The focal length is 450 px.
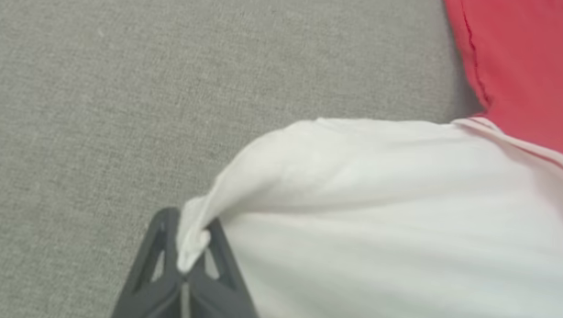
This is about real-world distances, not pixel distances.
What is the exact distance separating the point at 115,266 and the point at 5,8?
7.49 inches

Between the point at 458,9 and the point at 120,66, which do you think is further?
the point at 458,9

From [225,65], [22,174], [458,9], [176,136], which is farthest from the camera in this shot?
[458,9]

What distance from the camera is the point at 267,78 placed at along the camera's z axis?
0.259 m

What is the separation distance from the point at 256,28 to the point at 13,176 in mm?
172

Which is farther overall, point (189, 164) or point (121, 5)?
point (121, 5)

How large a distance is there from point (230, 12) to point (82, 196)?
16.4cm

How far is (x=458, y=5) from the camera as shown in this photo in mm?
343

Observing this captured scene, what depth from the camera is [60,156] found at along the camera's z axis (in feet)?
0.648

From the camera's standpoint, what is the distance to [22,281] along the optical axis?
0.161 metres

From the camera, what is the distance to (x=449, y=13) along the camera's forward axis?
34.3 cm

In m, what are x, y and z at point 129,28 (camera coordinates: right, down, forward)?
(-0.092, -0.079, 0.266)

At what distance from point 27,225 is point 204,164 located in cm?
8.4

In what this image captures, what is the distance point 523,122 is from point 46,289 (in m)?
0.252

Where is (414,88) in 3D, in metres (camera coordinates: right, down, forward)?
(0.076, -0.041, 0.280)

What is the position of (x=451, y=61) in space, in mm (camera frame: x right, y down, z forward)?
(106, -61, 308)

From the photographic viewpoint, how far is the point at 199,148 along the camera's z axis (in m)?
0.218

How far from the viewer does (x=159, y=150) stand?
212mm

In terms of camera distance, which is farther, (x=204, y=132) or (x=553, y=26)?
(x=553, y=26)

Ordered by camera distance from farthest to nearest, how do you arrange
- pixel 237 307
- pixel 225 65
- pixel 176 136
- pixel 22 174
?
pixel 225 65 > pixel 176 136 > pixel 22 174 > pixel 237 307

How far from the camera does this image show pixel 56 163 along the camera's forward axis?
7.68 inches

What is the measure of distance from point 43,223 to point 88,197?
0.022 metres

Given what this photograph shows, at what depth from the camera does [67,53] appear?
0.241m
